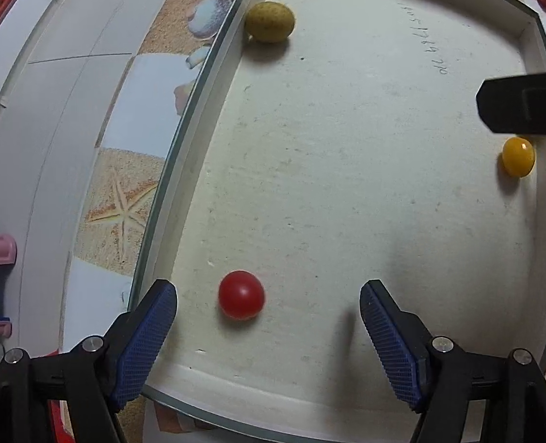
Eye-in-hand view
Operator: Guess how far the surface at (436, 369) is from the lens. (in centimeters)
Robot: approx. 6.7 cm
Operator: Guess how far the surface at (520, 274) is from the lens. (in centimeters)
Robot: approx. 13.1 cm
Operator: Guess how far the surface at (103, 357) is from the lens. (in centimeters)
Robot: approx. 6.9 cm
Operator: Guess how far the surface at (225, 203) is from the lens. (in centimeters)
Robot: approx. 14.5 cm
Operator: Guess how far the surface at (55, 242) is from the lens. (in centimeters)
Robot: approx. 74.9 cm
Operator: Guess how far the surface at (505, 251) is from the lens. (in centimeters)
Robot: approx. 13.3 cm
